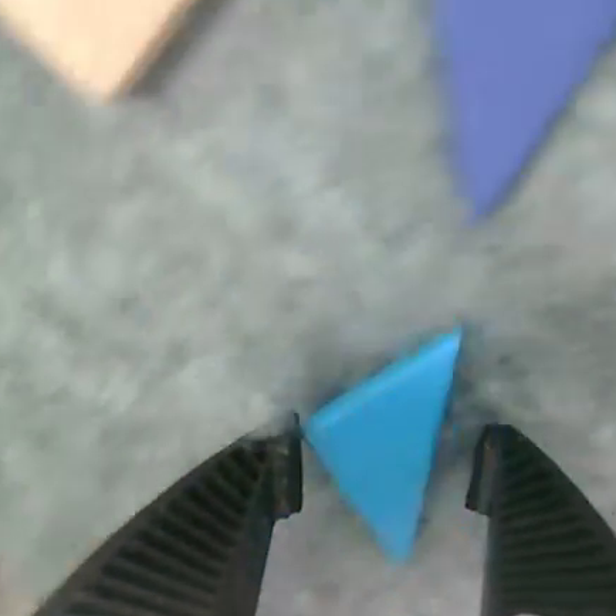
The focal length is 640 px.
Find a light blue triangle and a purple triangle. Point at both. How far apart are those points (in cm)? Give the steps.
Light blue triangle: at (385, 432), depth ≈ 11.7 cm
Purple triangle: at (524, 66), depth ≈ 9.4 cm
Offset in the image plane ≈ 6.0 cm
Depth offset = 11.7 - 9.4 = 2.3 cm
Total distance = √(offset in the image plane² + depth offset²) = √(6.0² + 2.3²) = 6.4 cm
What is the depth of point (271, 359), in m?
0.119
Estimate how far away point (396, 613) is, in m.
0.144
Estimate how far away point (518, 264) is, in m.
0.112
